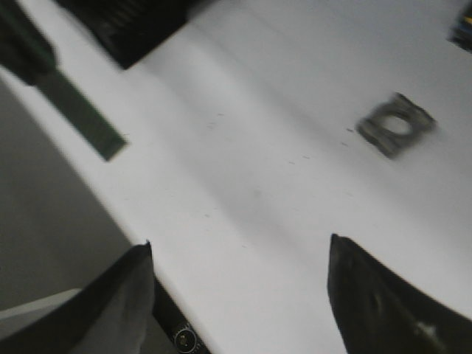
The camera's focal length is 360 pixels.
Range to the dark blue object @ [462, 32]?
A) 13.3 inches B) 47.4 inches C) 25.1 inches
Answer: A
